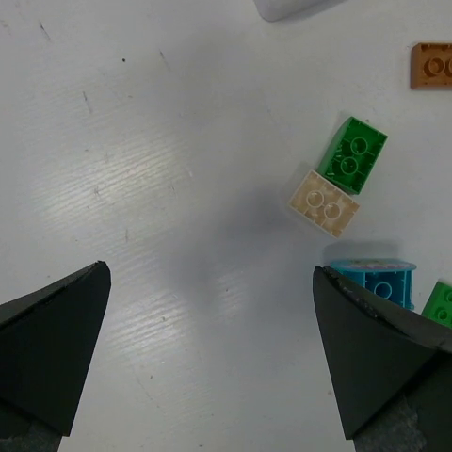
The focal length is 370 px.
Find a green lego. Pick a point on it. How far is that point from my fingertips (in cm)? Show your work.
Where the fingertips would meet: pixel (209, 272), depth ≈ 14.9 cm
Green lego: pixel (356, 145), depth ≈ 27.0 cm
Forward = object depth - fingertip depth = 27.0 - 14.9 = 12.1 cm
Right of the fingertips ≈ 10.3 cm
Down from the fingertips ≈ -7.9 cm
Straight-line distance = √(forward² + right² + down²) = √(12.1² + 10.3² + (-7.9)²) = 17.7 cm
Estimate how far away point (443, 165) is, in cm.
29.4
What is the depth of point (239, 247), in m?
0.288
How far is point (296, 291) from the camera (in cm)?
29.5
